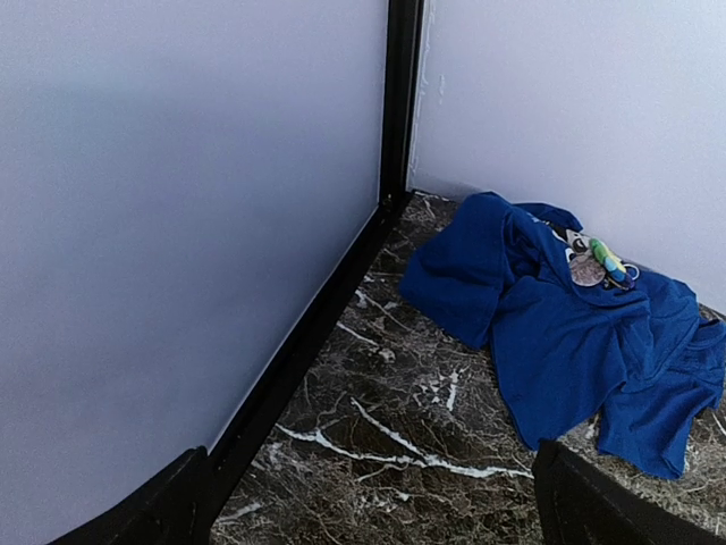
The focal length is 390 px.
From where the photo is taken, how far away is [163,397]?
21.5cm

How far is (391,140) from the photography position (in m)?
0.46

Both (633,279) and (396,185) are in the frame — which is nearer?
(633,279)

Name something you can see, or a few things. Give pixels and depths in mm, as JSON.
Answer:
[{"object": "black rail", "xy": [306, 341], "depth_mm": 380}, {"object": "small multicoloured brooch", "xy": [607, 260], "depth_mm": 347}]

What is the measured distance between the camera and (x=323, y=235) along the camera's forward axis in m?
0.38

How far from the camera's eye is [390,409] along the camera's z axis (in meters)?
0.34

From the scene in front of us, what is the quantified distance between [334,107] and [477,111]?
0.647ft

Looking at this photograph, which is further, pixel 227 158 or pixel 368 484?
pixel 368 484

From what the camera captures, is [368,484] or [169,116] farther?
[368,484]

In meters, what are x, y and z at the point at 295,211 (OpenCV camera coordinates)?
(-0.049, -0.046, 0.304)

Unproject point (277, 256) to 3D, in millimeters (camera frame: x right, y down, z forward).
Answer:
(-63, -11, 302)

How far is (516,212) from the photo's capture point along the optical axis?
15.80 inches

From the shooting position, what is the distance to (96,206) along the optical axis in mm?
136

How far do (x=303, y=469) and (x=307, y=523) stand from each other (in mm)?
264

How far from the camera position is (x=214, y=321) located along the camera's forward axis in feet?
0.81

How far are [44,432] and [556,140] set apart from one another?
1.637 feet

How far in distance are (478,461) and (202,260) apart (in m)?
0.28

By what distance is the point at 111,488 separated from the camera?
0.594ft
